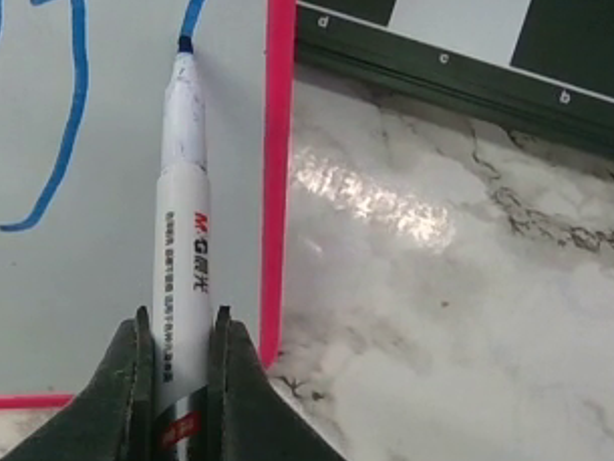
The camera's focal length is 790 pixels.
Distance between the slim white marker seen at (x=184, y=164) and pixel (x=546, y=451) please
a) 27 centimetres
b) 73 centimetres
c) 44 centimetres
d) 16 centimetres
Answer: d) 16 centimetres
In terms of distance to the camera, which is greater: pixel (x=304, y=409) or the slim white marker seen at (x=184, y=164)?
a) pixel (x=304, y=409)
b) the slim white marker seen at (x=184, y=164)
Answer: a) pixel (x=304, y=409)
Camera distance of pixel (x=347, y=53)?
a) 41 centimetres
b) 23 centimetres
c) 13 centimetres
Answer: b) 23 centimetres
Can you estimate how far pixel (x=604, y=311) is from pixel (x=23, y=135)?
a) 35 centimetres
b) 18 centimetres
Answer: b) 18 centimetres
